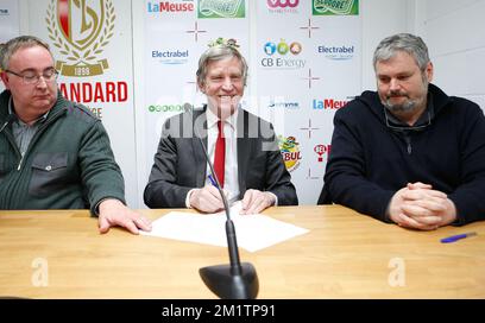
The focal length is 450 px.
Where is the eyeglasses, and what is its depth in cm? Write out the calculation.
Position in the image: (36, 77)
Edge pixels: (6, 71), (57, 76)
Apparent size = sqrt((57 - 6)**2 + (76 - 71)**2) = 51 px
Physical size ~ 16.0 cm
Depth = focal length * physical size / apparent size = 450 * 16.0 / 51 = 141.2 cm
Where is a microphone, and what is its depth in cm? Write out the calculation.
Position in the image: (234, 270)
Edge pixels: (189, 103), (237, 298)
Apparent size = sqrt((237 - 189)**2 + (298 - 103)**2) = 201 px
Physical size ~ 35.2 cm
Depth = focal length * physical size / apparent size = 450 * 35.2 / 201 = 78.8 cm
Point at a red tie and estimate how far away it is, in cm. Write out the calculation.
Position in the image: (220, 153)
Edge pixels: (220, 121), (220, 185)
Apparent size = 185 - 121 = 64 px
Physical size ~ 21.8 cm
Depth = focal length * physical size / apparent size = 450 * 21.8 / 64 = 153.3 cm
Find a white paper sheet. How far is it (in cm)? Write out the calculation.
Position in the image: (216, 228)
Edge pixels: (140, 232), (307, 232)
Apparent size = 307 - 140 = 167 px
Physical size ~ 38.9 cm
Depth = focal length * physical size / apparent size = 450 * 38.9 / 167 = 104.8 cm
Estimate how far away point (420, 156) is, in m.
1.363
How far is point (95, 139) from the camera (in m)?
1.435
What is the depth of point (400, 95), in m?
1.380
